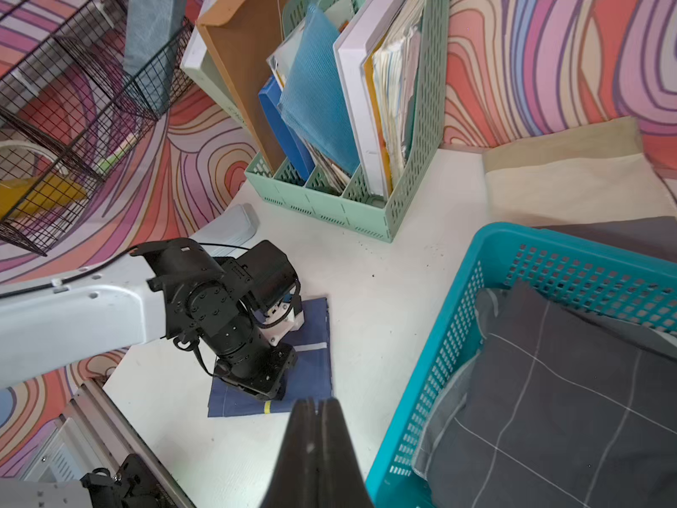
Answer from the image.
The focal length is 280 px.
The folded beige cloth @ (566,184) closer than the folded grey pillowcase @ (566,396)? True or false?
false
distance from camera to pixel (518,358)? Answer in m.
Estimated at 0.33m.
Range to pixel (474,213)? Answer in m.
It's roughly 0.51m from the lens.
Please determine how far apart the folded beige cloth @ (566,184) and pixel (518,358) are. Answer in m.
It's about 0.30m.
What distance separates pixel (364,475) from the camera? Answer in m.
Approximately 0.37m.
How much greater is the camera distance to pixel (445,169) than to pixel (554,227)? Answer in m.
Pixel (445,169) sits 0.13m further back.
